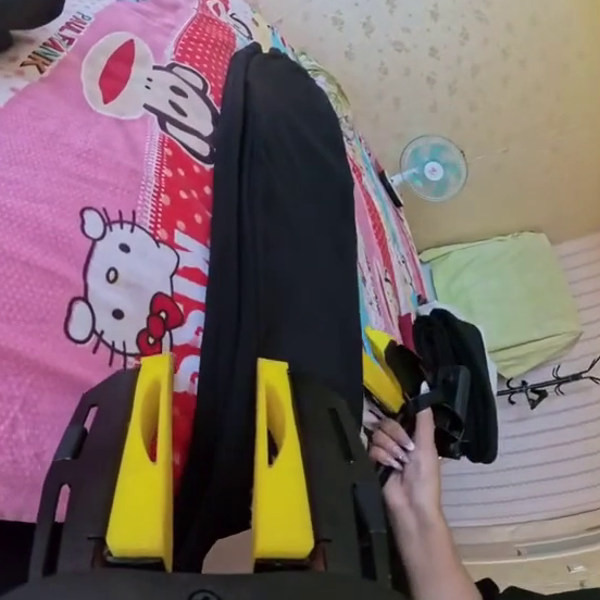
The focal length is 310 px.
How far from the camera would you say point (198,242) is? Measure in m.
0.21 m
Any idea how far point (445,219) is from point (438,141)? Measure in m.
0.87 m
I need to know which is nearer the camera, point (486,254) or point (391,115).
point (391,115)
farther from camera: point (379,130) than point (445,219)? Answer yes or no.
no
